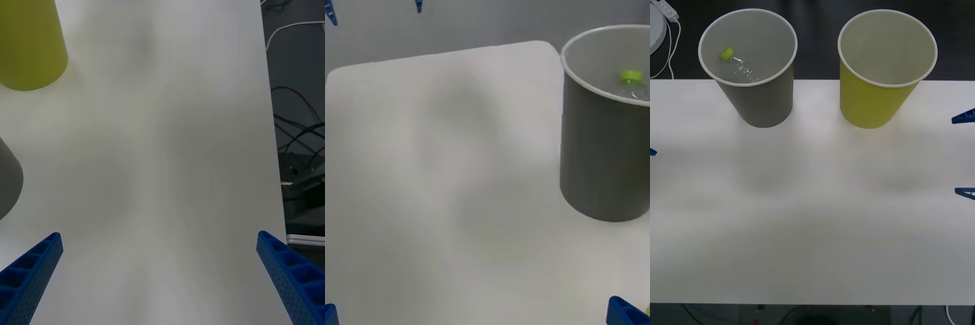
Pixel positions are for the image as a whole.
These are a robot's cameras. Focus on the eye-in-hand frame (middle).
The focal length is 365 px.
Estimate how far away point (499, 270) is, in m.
0.525
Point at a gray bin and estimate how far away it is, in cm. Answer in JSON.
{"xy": [611, 147], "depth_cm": 45.5}
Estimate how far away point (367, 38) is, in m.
1.706
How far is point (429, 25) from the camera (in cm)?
172.1
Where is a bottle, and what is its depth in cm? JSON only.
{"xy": [630, 78], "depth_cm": 54.1}
